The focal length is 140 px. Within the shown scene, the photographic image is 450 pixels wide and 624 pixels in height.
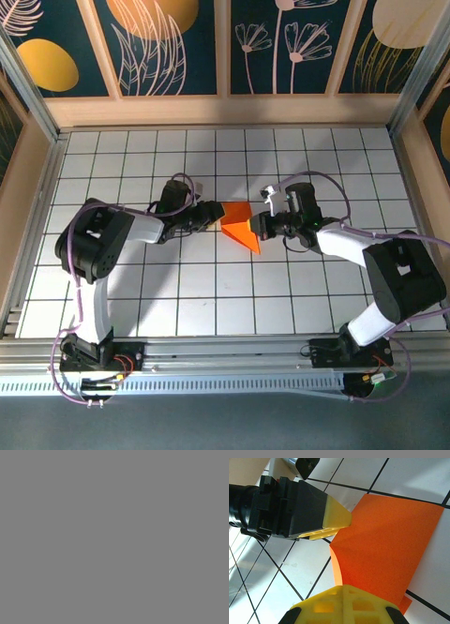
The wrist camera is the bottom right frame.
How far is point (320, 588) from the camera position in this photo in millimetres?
203

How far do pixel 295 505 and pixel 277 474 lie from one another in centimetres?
6.1

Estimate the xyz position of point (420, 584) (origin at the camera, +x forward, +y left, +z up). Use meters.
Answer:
(0.137, -0.082, -0.043)

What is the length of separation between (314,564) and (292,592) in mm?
63

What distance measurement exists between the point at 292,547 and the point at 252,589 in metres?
0.147

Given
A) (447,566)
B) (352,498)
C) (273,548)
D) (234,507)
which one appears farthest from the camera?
(273,548)

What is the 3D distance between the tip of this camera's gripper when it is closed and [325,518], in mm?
75

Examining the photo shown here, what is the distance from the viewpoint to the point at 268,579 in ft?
0.929

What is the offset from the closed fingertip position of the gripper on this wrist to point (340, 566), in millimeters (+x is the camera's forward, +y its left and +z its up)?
(79, 0, 4)

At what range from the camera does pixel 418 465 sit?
178mm

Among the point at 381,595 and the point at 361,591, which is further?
the point at 381,595

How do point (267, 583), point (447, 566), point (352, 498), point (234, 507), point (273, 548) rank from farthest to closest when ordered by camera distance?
point (273, 548), point (267, 583), point (352, 498), point (234, 507), point (447, 566)

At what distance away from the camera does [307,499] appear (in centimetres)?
13.8

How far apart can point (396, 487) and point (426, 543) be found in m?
0.088

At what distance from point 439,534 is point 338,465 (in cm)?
22.3

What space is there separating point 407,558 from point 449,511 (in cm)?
6.7

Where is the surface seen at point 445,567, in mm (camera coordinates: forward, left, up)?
(130, -102, -24)

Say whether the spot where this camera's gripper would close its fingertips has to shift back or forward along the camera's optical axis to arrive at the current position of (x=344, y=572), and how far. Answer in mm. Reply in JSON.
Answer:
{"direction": "forward", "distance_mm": 72}

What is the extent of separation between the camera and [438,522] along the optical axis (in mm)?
145

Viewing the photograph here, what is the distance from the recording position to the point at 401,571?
0.144 metres

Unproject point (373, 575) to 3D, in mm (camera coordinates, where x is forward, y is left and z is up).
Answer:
(153, -38, -37)

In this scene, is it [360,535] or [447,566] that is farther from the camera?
[360,535]

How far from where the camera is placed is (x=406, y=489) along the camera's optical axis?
177 millimetres

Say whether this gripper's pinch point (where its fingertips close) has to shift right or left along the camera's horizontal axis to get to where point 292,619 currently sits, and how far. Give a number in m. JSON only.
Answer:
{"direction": "left", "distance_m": 0.021}

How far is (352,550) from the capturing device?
174 mm

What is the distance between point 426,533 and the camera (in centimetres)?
14.6
